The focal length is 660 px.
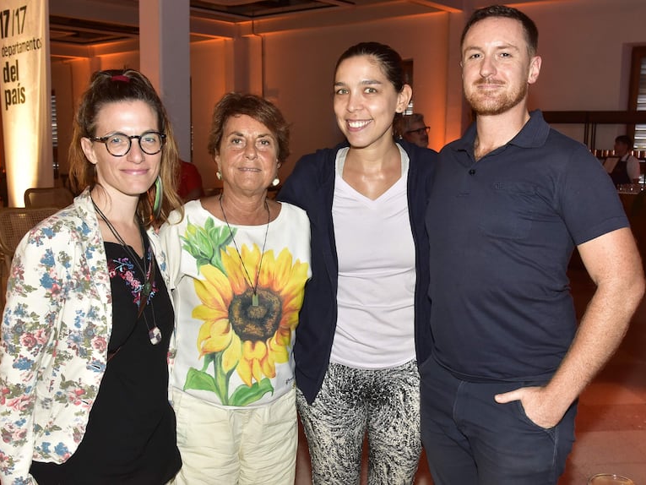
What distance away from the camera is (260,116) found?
2.16 m

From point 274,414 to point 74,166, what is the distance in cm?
100

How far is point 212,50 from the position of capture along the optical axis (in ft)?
51.0

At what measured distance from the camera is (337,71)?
7.49ft

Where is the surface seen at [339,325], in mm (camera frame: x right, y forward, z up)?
(54, 2225, -282)

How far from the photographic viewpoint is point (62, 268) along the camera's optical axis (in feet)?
4.99

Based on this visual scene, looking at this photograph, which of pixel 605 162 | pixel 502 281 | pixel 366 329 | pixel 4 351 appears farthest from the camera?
pixel 605 162

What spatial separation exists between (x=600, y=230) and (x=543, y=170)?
0.22 m

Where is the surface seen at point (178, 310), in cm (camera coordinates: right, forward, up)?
(-46, 210, -22)

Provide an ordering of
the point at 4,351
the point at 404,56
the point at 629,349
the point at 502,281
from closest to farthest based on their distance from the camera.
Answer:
the point at 4,351
the point at 502,281
the point at 629,349
the point at 404,56

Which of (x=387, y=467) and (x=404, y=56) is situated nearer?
(x=387, y=467)

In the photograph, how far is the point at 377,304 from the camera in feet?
7.20

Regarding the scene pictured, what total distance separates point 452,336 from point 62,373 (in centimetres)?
107

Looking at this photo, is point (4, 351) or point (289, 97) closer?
point (4, 351)

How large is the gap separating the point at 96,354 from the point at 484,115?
1.25m

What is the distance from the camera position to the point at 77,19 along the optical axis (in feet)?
42.7

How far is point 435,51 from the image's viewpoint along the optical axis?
12.0 m

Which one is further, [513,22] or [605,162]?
[605,162]

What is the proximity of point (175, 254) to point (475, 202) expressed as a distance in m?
0.93

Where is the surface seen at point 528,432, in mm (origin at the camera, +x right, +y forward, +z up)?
(555, 1771, -513)

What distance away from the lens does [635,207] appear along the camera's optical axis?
25.0ft

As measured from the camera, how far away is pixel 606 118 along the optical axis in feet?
32.7

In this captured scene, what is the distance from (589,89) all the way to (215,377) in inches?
389
